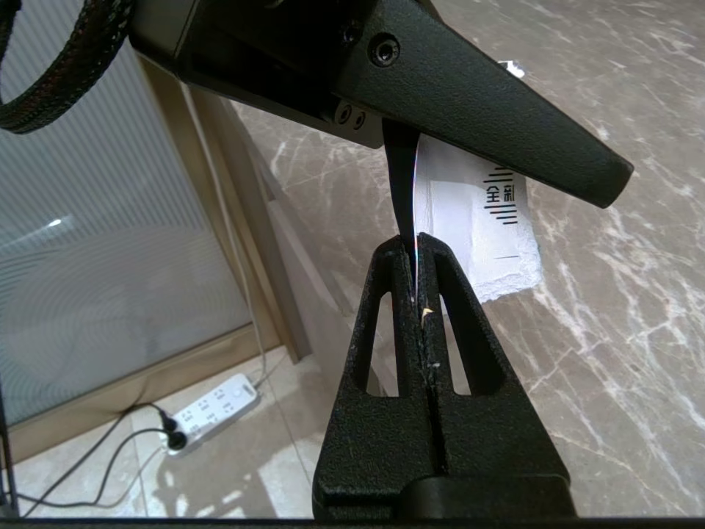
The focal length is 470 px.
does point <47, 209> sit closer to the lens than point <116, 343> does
Yes
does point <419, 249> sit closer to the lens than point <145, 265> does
Yes
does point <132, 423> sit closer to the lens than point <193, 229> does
No
